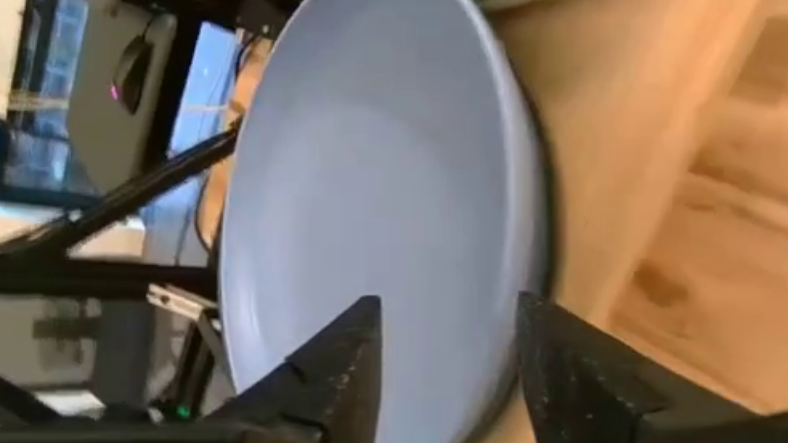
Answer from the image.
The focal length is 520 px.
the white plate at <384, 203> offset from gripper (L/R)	left: 0.018 metres
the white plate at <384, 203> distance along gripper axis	0.107 metres
